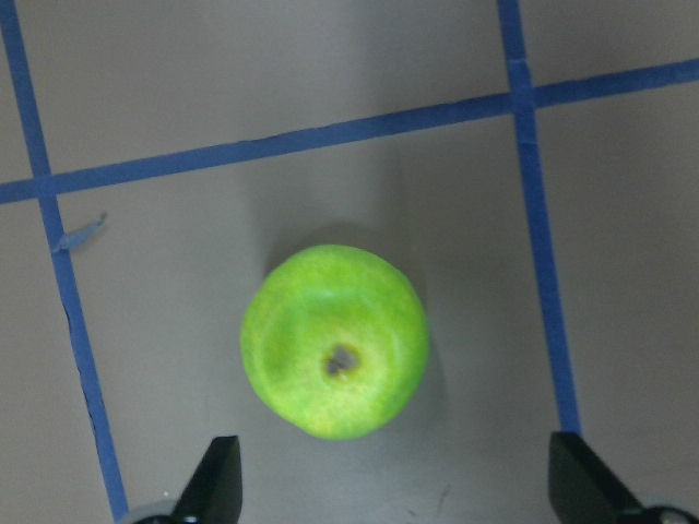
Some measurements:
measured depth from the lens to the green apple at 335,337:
188 mm
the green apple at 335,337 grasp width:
73 mm
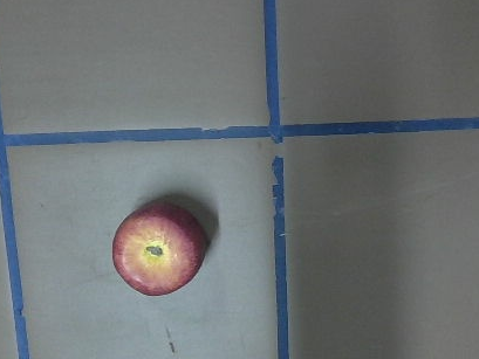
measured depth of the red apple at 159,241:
418 mm
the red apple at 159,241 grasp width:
74 mm
